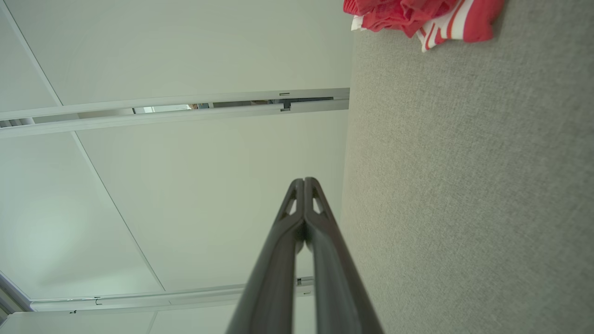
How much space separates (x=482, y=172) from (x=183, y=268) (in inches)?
54.57

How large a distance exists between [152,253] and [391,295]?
122.2 centimetres

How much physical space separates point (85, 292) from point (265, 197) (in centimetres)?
124.0

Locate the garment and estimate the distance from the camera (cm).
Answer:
[417, 16], 15.4 cm

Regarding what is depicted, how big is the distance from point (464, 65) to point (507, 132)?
5.8cm

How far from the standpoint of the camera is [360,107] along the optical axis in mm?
367

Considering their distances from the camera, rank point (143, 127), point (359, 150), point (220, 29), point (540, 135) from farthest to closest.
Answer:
point (143, 127) → point (220, 29) → point (359, 150) → point (540, 135)

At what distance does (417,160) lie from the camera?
221 millimetres

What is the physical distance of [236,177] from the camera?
3.123 feet

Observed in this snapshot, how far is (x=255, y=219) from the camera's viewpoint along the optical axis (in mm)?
1070

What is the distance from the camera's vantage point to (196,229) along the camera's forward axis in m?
1.074

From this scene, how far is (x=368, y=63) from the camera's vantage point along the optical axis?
0.326 metres

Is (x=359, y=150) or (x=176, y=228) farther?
(x=176, y=228)

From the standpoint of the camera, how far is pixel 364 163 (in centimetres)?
35.9

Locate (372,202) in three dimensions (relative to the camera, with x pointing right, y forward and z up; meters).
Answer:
(0.112, 0.336, -0.053)

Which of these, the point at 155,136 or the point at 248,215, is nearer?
the point at 155,136

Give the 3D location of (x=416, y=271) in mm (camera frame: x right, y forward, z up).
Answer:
(127, 239, -112)

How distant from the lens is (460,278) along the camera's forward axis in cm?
18.2
